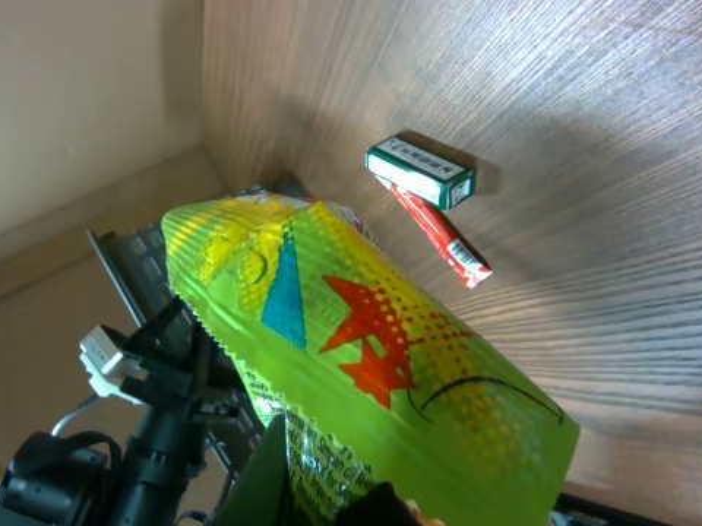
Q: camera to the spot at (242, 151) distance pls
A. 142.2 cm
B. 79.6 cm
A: B
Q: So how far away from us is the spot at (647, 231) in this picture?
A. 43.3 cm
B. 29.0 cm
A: B
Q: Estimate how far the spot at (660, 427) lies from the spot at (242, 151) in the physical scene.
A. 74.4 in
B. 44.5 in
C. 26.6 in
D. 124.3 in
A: C
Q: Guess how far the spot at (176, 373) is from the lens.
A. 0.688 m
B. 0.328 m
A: B
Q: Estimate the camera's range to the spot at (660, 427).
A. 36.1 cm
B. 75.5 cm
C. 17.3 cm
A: A
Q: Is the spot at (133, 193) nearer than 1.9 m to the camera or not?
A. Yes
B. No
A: A
